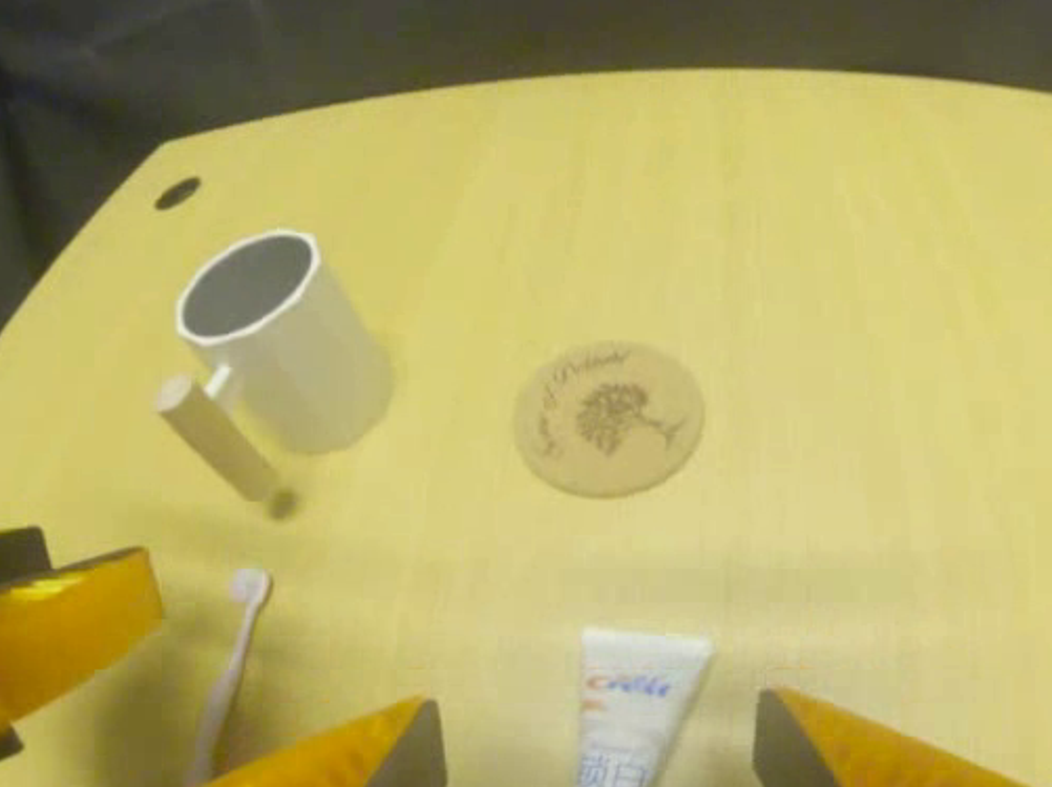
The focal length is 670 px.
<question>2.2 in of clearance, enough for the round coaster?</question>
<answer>no</answer>
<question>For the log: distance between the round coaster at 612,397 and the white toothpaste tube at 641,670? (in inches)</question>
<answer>6</answer>
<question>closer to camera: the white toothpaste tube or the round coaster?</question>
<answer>white toothpaste tube</answer>
